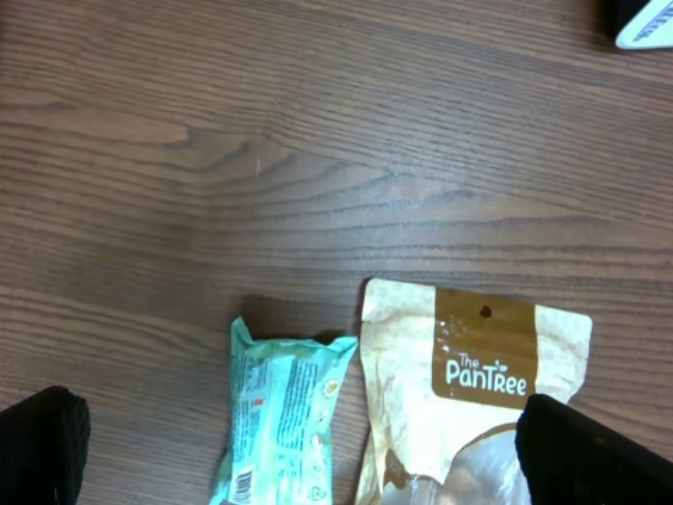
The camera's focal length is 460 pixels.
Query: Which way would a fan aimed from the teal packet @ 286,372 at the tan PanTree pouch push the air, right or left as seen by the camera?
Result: right
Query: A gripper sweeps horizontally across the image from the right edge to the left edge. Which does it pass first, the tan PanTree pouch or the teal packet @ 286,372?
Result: the tan PanTree pouch
